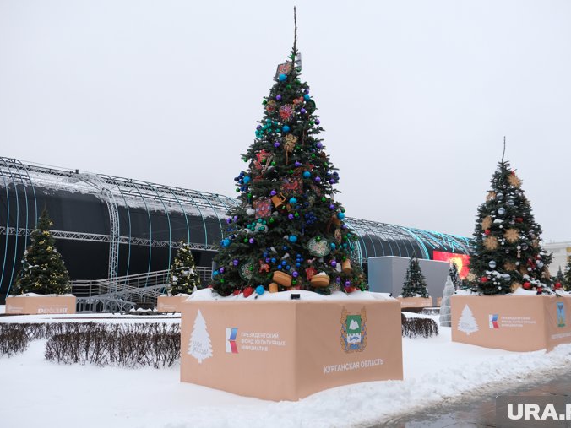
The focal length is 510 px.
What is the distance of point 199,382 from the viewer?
8.74m

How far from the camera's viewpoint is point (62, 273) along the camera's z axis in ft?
88.9

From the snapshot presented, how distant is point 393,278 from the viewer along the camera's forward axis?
1968 inches

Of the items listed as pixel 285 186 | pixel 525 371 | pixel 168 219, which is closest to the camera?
pixel 285 186

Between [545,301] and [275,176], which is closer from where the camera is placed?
[275,176]

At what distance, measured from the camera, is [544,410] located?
776 cm

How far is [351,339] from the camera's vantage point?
8429 millimetres

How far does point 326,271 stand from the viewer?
8721 mm

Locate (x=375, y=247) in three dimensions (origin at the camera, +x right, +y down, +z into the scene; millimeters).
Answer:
(10111, 3793, 56949)

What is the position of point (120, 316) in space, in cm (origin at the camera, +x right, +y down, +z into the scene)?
(-826, 511, 2546)

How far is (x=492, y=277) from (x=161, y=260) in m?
30.3

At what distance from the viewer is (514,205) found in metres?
16.0

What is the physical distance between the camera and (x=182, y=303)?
9532 mm

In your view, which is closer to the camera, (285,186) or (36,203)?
(285,186)

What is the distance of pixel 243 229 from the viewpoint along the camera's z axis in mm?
9061

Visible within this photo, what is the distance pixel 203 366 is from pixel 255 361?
52.0 inches

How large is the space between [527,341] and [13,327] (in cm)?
1429

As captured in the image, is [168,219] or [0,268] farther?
[168,219]

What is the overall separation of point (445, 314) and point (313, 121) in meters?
15.8

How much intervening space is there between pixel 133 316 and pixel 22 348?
38.5 feet

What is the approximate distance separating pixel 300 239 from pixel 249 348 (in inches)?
80.5

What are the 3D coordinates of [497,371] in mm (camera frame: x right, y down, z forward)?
(4557, 3383, 10892)

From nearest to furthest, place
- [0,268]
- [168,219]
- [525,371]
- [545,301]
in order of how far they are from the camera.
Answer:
1. [525,371]
2. [545,301]
3. [0,268]
4. [168,219]
